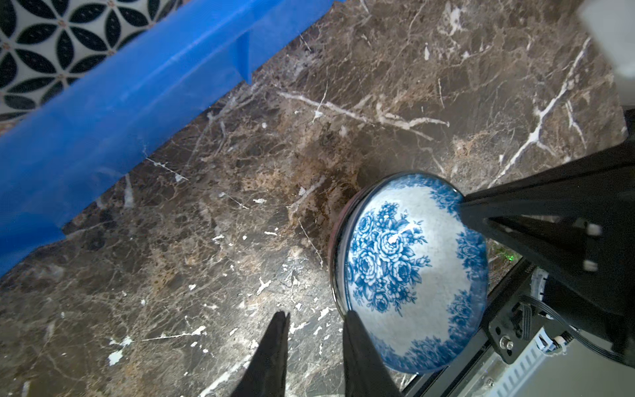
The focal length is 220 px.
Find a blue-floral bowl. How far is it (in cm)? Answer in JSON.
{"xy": [408, 261], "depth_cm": 18.4}
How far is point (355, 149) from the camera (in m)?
0.201
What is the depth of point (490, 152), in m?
0.245
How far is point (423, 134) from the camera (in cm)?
22.0
